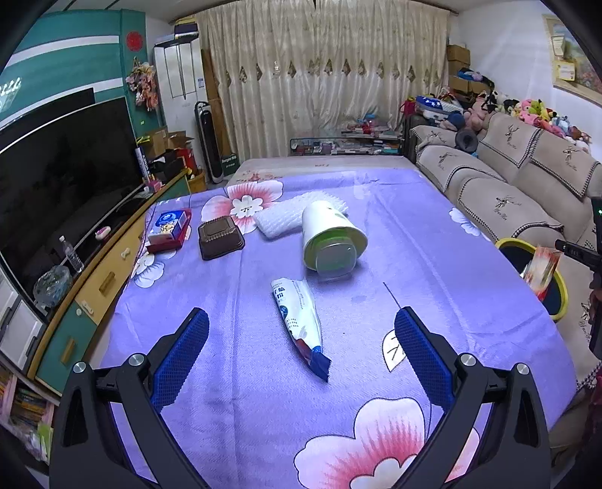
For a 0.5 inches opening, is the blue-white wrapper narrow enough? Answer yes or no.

No

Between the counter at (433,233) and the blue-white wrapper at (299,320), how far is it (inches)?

10.2 inches

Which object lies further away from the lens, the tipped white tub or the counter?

The counter

